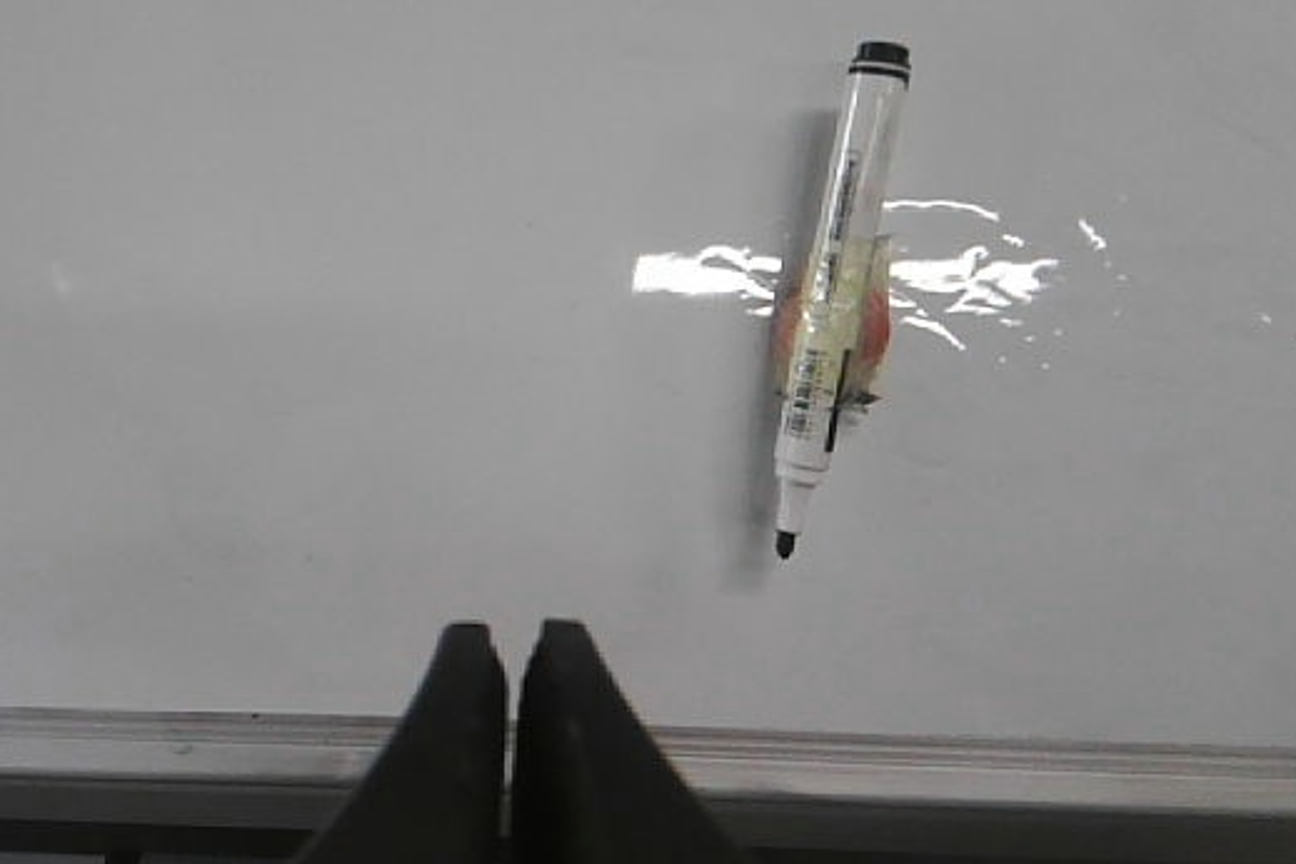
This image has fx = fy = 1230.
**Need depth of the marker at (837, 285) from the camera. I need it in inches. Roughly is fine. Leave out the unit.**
12

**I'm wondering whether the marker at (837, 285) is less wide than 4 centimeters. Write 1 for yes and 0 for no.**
1

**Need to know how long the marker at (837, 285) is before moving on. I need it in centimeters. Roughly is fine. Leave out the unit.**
13

